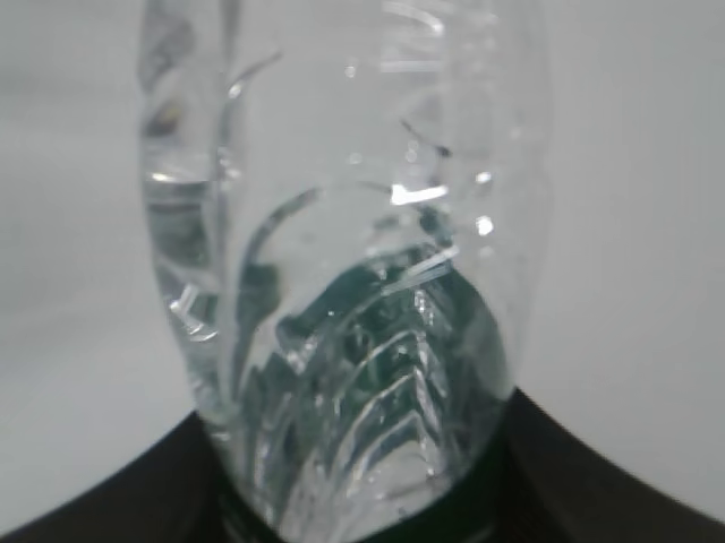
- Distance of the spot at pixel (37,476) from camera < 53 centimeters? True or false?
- True
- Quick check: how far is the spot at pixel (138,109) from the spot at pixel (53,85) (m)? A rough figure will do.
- 0.04 meters
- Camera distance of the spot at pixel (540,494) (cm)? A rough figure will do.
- 7 centimeters
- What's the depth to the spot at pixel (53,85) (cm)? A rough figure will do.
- 26 centimeters
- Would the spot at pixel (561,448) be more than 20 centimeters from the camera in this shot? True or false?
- False
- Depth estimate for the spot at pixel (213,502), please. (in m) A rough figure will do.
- 0.07 meters
